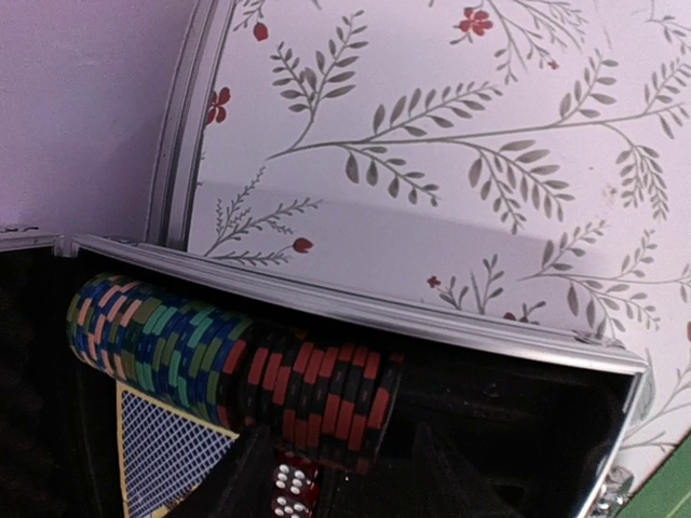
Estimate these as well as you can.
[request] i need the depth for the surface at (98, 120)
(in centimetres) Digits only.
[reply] 14.7
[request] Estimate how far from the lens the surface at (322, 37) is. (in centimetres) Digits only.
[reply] 12.6
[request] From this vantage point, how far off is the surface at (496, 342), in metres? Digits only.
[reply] 0.089
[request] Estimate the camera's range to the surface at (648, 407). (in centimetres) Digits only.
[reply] 10.6
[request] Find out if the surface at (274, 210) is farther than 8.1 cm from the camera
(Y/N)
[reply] Y
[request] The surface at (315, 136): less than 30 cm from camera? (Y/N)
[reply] Y
